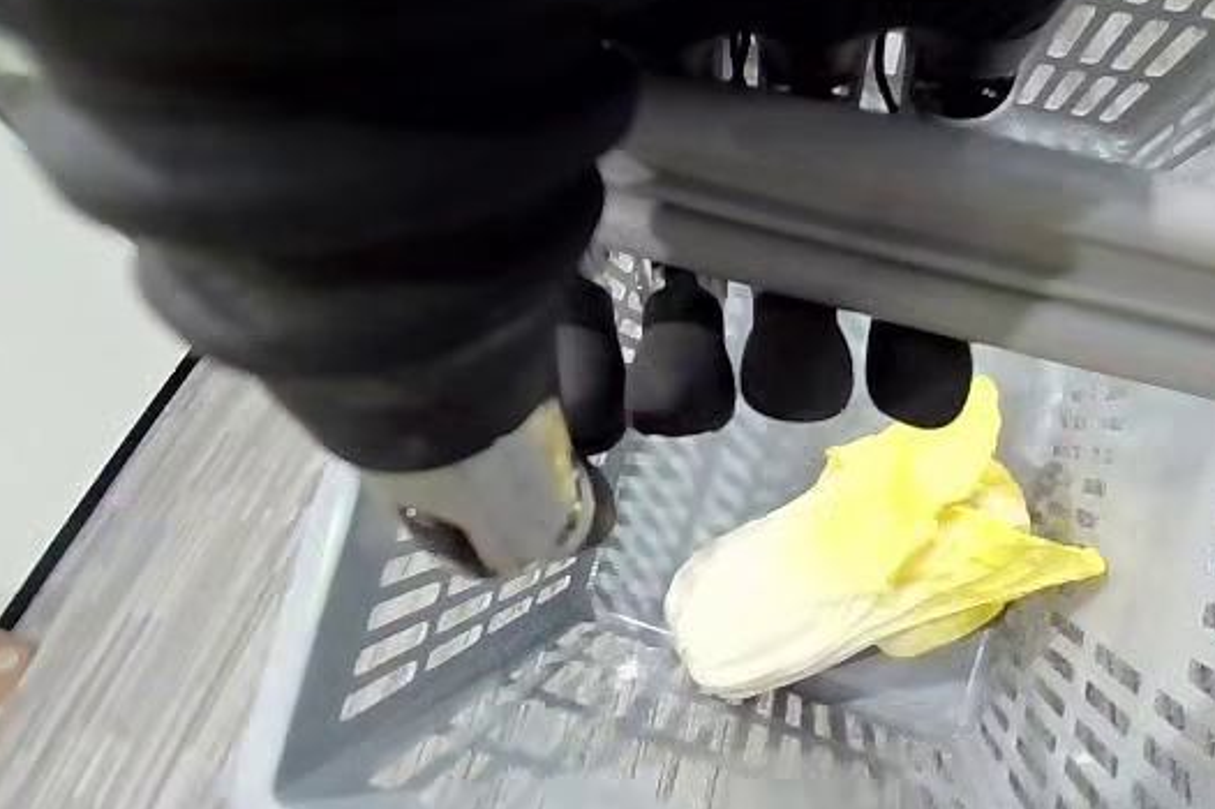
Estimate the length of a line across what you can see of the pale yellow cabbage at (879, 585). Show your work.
True size ≈ 9.2 cm
Edges: (823, 468), (915, 657)
Size in the image = sqrt((915 - 823)^2 + (657 - 468)^2) = 210 px
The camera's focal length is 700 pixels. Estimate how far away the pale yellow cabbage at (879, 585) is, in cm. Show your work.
Distance from the camera = focal length * true size / size in the image = 700 * 9.2 / 210 = 30.7 cm
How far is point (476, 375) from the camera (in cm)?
6.2
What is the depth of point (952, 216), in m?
0.086
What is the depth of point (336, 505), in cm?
19.8
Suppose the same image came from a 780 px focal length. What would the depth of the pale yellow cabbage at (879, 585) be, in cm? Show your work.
Distance from the camera = focal length * true size / size in the image = 780 * 9.2 / 210 = 34.2 cm
